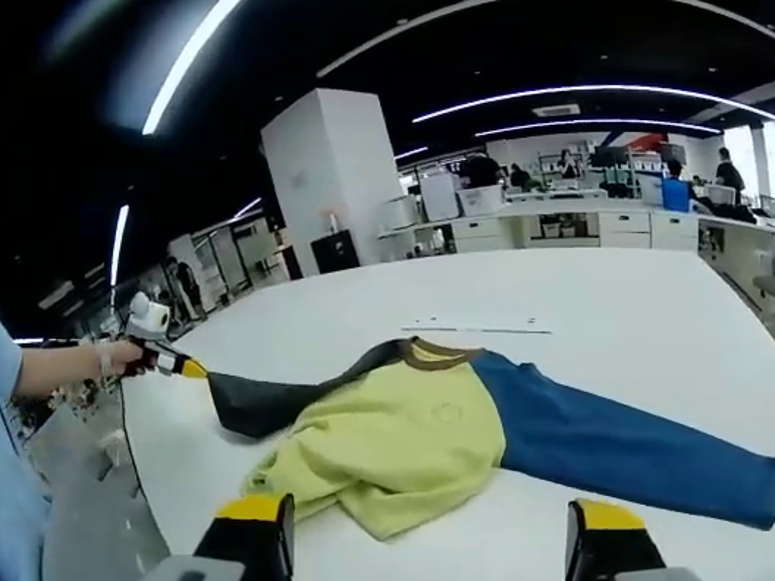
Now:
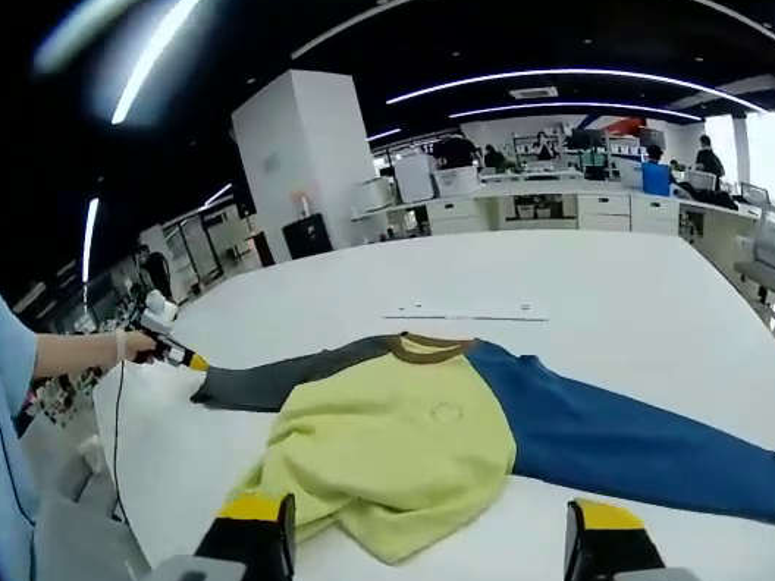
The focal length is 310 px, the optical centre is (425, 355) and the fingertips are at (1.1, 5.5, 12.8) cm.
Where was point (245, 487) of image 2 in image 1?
[260, 469]
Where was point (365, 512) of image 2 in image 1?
[364, 494]
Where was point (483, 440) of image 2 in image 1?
[477, 437]
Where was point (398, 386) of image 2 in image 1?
[406, 389]
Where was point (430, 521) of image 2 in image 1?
[422, 504]
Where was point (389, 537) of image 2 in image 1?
[384, 516]
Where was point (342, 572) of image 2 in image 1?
[339, 547]
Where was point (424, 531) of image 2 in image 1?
[416, 513]
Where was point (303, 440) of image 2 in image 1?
[316, 433]
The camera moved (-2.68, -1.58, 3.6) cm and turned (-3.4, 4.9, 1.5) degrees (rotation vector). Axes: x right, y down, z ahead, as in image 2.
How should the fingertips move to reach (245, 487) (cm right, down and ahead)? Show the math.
Match in image 1: (260, 469)
Lens distortion: too large to triangulate
Estimated depth ≈ 24.8 cm
Right of the camera ≈ -17.7 cm
Down from the camera ≈ 13.0 cm
From the fingertips = (right, down, depth) − fingertips = (-17.7, 13.0, 24.8) − (1.1, 5.5, 12.8) = (-18.8, 7.5, 12.0) cm
Is that point where the fingertips would close? no
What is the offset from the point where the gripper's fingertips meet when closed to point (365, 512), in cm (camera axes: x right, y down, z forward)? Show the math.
Match in image 1: (364, 494)
Lens distortion: too large to triangulate
Estimated depth ≈ 23.2 cm
Right of the camera ≈ -5.0 cm
Down from the camera ≈ 13.1 cm
From the fingertips = (right, down, depth) − fingertips = (-5.0, 13.1, 23.2) − (1.1, 5.5, 12.8) = (-6.1, 7.6, 10.4) cm
Is that point where the fingertips would close? no
